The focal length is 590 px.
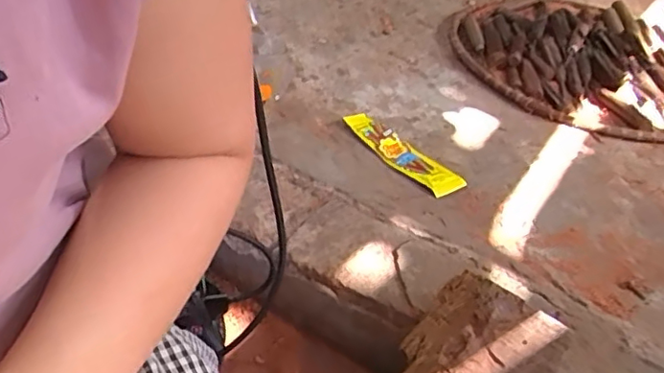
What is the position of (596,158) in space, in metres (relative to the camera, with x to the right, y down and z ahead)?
(0.390, -0.041, 0.858)

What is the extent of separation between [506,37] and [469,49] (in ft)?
0.363

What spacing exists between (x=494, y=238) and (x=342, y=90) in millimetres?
344

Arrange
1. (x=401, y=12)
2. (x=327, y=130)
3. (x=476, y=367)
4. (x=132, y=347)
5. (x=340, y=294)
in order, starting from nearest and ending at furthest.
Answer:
(x=132, y=347) < (x=476, y=367) < (x=340, y=294) < (x=327, y=130) < (x=401, y=12)

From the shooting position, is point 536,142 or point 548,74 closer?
point 536,142

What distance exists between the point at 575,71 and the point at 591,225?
0.373 metres

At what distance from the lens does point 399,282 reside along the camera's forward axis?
0.560 meters

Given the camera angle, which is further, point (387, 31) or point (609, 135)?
point (387, 31)

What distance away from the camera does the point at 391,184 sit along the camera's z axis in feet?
2.317

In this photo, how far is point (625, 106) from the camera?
94.6cm

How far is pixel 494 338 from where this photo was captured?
1.529ft

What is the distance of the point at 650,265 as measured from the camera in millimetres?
684

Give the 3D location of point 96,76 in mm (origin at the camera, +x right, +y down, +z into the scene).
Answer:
(-78, -37, 196)

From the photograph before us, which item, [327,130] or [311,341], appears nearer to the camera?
[311,341]

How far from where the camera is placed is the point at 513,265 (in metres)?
0.612

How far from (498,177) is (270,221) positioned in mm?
318

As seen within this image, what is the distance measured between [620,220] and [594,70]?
0.343 m

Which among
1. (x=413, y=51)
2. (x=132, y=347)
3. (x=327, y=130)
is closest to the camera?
(x=132, y=347)

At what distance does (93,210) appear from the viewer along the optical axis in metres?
0.293

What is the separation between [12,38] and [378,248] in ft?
1.526

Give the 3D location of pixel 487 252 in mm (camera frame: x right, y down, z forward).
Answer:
(166, 71, 624)

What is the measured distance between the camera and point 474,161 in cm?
78.9

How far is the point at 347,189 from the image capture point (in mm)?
664
